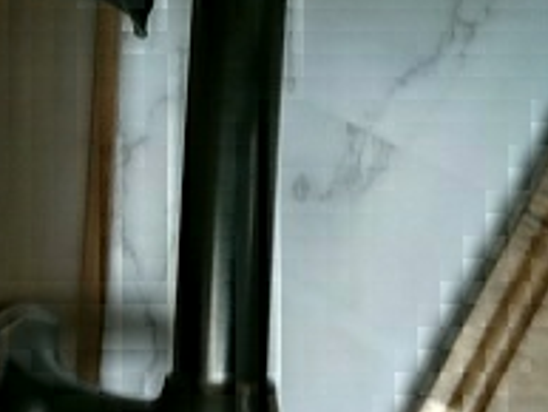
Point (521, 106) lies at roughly 26.6cm from the camera.
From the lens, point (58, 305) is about 23.0cm away.
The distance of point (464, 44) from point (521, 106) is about 2.5cm.
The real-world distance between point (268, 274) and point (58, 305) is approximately 6.9cm.
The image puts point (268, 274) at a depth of 19.3cm.
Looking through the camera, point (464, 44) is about 26.8cm away.
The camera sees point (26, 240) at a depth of 20.5cm.
